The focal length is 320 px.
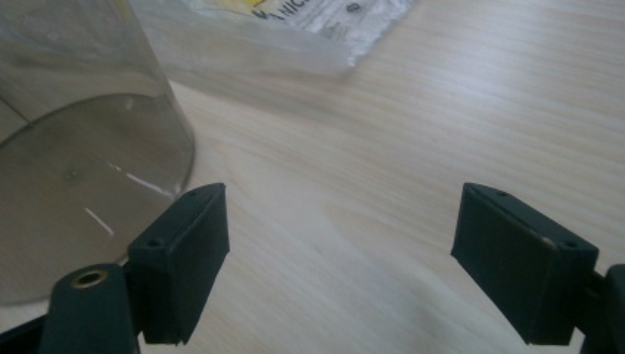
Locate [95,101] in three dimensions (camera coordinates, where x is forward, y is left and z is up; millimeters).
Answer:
(227, 155, 54)

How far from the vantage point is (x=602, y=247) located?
13.7cm

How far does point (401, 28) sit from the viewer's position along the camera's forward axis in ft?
0.790

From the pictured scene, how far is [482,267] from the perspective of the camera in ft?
0.279

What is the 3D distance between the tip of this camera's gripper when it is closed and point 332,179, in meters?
0.057

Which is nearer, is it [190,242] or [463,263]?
[190,242]

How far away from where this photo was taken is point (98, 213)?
17.2cm

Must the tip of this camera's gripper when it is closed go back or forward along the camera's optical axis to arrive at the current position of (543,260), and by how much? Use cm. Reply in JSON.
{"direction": "back", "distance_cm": 4.5}

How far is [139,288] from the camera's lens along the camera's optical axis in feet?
0.211

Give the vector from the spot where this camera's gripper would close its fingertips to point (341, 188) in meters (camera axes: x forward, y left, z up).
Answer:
(0.054, -0.006, 0.001)

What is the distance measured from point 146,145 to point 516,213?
0.195 m

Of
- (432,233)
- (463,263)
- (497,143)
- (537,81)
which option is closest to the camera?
(463,263)

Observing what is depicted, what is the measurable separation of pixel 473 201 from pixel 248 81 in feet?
0.577

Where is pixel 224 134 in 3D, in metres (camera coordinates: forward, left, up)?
(0.195, 0.053, 0.026)

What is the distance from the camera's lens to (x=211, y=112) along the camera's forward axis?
20.8cm

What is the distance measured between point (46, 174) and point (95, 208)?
0.049m

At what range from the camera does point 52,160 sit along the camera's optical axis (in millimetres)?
199

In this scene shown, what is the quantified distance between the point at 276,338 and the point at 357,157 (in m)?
0.098

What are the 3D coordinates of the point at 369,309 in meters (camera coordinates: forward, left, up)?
(0.131, -0.024, -0.054)

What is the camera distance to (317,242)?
15.0 centimetres

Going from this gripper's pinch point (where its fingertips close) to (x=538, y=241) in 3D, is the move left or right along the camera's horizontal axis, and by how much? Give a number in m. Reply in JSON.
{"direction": "right", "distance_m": 0.040}

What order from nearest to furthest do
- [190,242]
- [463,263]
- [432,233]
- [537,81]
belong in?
1. [190,242]
2. [463,263]
3. [432,233]
4. [537,81]

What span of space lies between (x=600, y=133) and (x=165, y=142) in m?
0.245

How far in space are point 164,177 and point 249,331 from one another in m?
0.099

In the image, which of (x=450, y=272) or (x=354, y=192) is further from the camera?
(x=354, y=192)

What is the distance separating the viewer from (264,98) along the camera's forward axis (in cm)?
21.1
